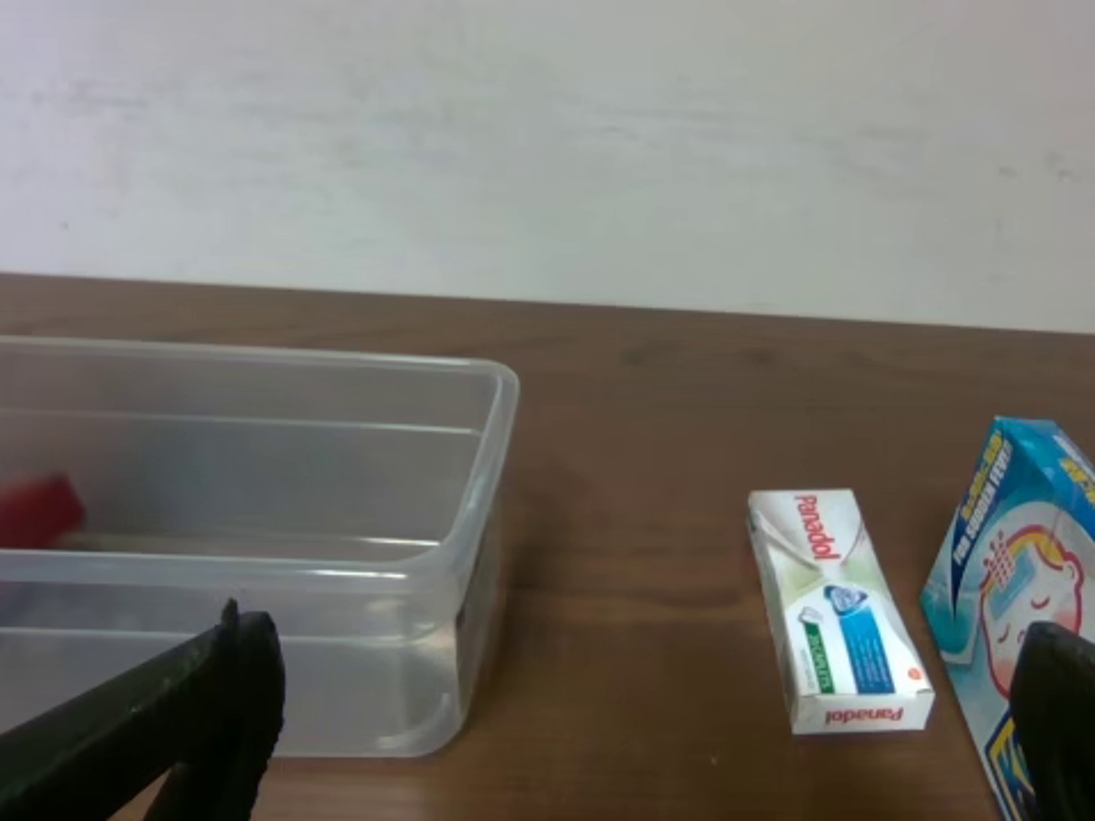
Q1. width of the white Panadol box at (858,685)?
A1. 5.0 centimeters wide.

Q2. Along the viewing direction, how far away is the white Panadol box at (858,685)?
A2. 27.0 centimeters.

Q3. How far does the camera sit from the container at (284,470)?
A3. Close to 33.7 centimeters.

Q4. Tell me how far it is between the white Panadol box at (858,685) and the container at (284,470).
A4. Roughly 26.3 centimeters in a straight line.

